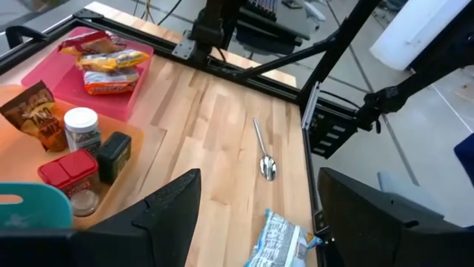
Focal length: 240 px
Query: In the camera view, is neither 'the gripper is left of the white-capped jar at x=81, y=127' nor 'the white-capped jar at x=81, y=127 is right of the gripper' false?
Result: no
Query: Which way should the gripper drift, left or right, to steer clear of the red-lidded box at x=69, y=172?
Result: right
